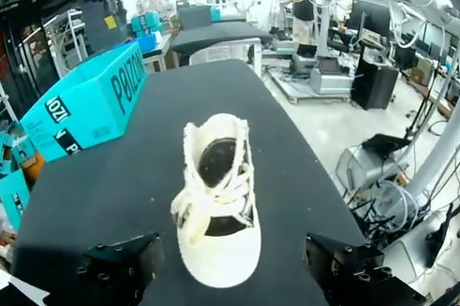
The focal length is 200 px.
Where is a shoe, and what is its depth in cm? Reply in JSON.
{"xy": [216, 210], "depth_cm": 19.2}
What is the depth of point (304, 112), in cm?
173.0
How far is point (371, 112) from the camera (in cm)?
177.0
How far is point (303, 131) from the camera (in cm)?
154.2
